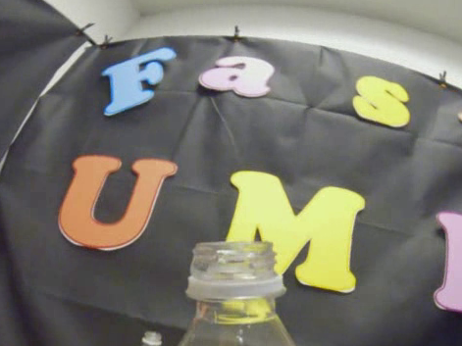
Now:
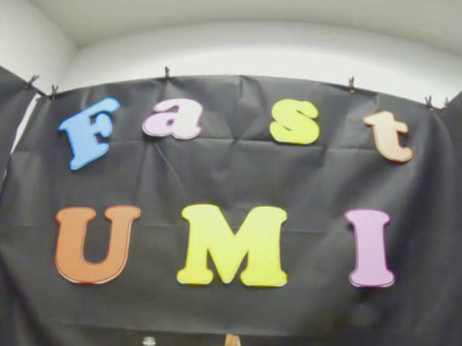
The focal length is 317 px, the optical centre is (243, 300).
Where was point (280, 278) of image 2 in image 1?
[346, 282]
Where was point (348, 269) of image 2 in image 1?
[433, 284]
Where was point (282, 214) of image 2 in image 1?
[359, 201]
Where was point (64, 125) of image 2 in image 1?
[108, 71]
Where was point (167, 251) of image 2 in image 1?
[203, 222]
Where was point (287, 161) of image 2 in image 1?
[371, 141]
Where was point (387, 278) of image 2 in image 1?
out of view
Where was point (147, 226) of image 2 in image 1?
[183, 188]
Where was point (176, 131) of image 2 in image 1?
[238, 87]
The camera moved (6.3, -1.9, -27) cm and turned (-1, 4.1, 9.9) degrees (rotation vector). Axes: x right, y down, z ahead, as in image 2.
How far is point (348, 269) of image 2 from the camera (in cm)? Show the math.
Match in image 1: (433, 284)
Lens distortion: too large to triangulate
Estimated depth ≈ 98.4 cm
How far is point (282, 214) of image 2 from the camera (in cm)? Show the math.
Match in image 1: (359, 201)
Lens distortion: too large to triangulate
Estimated depth ≈ 101.8 cm
